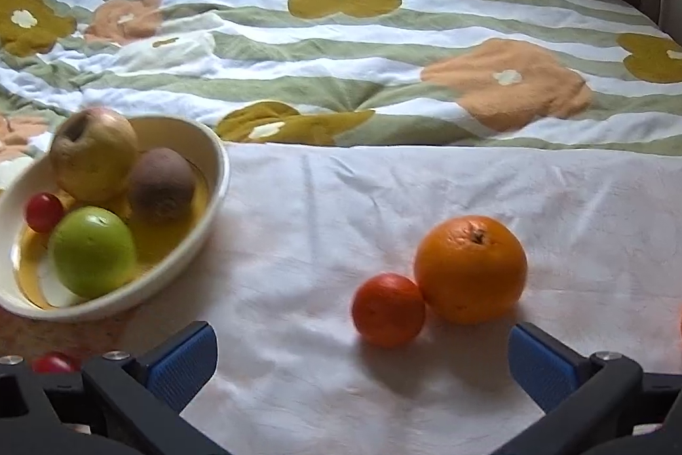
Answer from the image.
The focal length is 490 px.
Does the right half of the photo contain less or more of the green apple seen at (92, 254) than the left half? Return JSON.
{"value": "less"}
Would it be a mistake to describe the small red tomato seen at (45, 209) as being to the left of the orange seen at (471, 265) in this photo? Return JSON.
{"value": "no"}
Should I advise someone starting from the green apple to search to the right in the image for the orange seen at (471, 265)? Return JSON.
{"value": "yes"}
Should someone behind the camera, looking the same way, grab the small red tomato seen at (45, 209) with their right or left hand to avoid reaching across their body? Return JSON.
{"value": "left"}
